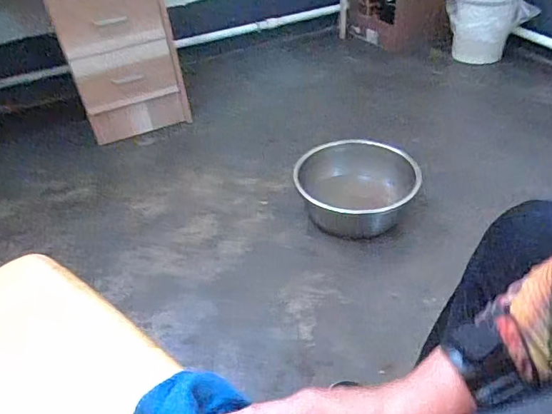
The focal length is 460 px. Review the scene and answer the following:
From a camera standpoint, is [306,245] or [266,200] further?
[266,200]

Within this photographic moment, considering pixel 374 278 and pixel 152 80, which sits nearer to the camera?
pixel 374 278

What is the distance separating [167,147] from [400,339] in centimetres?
103.3

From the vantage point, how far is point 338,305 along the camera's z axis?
97.2 centimetres

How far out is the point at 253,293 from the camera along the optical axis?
1.00 m

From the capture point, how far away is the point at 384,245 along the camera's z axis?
3.583 feet

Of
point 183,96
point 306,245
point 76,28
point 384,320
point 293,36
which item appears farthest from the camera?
point 293,36

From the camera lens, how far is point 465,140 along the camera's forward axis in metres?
1.49

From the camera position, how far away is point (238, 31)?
2182 millimetres

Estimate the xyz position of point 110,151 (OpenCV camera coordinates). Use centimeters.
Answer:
(-54.1, -18.0, 149.4)

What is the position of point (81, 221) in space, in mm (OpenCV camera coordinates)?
(-524, 39, 1231)

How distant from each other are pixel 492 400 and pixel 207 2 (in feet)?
7.72

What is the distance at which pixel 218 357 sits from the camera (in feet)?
2.89

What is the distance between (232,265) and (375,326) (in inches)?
14.05

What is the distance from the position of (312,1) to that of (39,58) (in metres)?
1.36

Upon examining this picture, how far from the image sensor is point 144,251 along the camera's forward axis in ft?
3.79

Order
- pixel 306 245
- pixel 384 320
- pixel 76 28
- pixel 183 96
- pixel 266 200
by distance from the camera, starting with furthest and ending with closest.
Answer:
pixel 183 96 > pixel 76 28 > pixel 266 200 > pixel 306 245 > pixel 384 320

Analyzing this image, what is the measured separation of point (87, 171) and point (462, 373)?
1386 millimetres

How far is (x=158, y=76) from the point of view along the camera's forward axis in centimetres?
150.9

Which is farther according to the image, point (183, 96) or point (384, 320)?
point (183, 96)

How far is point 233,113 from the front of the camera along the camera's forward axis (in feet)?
5.85

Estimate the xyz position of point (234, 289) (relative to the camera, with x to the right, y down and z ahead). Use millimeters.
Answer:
(-93, 186, 1032)

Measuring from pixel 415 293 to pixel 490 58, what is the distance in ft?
4.28
